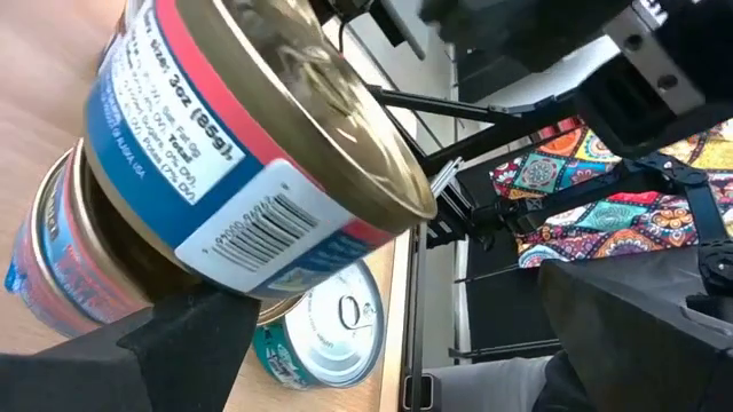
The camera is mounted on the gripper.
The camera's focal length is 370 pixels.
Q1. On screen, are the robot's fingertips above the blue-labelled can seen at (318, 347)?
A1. Yes.

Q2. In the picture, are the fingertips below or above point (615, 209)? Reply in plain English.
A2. The fingertips appear below point (615, 209) in the picture.

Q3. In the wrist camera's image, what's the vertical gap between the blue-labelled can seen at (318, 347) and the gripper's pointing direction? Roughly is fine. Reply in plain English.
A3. Move 3 inches down.

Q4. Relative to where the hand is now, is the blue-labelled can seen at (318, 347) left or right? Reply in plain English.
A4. The blue-labelled can seen at (318, 347)? left.

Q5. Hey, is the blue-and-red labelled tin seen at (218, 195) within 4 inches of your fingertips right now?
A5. Yes

